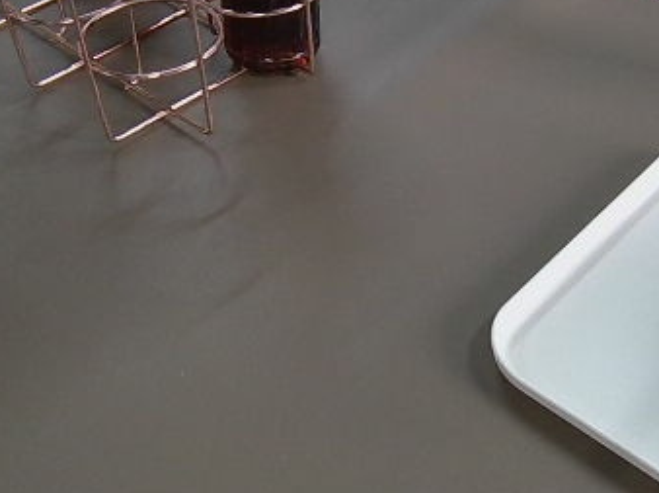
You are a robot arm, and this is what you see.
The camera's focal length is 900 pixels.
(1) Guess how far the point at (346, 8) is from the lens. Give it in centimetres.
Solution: Roughly 67 centimetres from the viewpoint.
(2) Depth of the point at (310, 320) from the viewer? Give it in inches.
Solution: It's roughly 18 inches from the lens.
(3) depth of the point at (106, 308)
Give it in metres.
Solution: It's roughly 0.48 metres from the lens.
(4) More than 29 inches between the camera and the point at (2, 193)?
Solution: Nope
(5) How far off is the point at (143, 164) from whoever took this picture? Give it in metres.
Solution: Looks like 0.56 metres.
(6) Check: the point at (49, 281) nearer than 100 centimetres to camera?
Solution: Yep
